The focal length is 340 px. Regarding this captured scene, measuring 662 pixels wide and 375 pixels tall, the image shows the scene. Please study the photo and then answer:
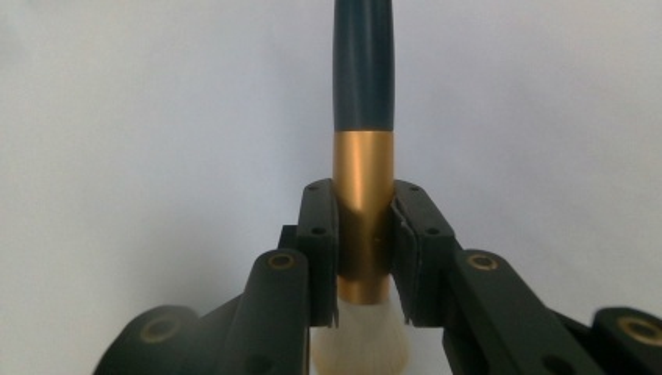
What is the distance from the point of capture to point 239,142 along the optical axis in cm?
18.6

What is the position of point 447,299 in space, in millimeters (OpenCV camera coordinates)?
(25, 23, 70)

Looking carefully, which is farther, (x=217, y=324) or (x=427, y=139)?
(x=427, y=139)

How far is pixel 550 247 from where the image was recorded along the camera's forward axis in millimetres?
149

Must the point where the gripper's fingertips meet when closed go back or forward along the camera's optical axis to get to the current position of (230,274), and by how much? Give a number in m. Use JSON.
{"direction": "forward", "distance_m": 0.049}

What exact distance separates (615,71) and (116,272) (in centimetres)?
27.6

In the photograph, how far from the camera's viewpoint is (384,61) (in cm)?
7.4

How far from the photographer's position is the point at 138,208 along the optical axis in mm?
179

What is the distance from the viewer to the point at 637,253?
144 millimetres

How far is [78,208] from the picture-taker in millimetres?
183

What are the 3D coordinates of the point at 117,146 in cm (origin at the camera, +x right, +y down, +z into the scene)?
(-12.3, -2.4, 19.5)

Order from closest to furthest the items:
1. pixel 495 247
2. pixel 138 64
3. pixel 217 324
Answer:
1. pixel 217 324
2. pixel 495 247
3. pixel 138 64

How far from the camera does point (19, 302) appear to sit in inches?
6.60

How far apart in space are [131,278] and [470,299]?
163 millimetres

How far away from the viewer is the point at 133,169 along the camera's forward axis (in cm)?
18.8

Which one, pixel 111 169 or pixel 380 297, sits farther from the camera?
pixel 111 169

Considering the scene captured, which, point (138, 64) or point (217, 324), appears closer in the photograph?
point (217, 324)

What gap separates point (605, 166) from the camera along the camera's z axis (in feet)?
0.521

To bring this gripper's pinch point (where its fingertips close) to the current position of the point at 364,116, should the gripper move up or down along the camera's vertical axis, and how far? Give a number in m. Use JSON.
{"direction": "up", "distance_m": 0.024}

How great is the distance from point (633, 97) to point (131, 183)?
26.5 centimetres

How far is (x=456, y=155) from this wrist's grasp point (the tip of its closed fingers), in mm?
83

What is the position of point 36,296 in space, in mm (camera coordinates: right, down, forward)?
(-146, 54, 168)

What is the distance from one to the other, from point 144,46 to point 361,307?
0.736 feet

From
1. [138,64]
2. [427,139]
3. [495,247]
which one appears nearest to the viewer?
[495,247]

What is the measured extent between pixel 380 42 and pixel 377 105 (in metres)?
0.013

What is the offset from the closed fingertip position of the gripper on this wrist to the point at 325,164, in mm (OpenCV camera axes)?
(-11, -20, 63)

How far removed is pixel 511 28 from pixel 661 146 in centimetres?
9.5
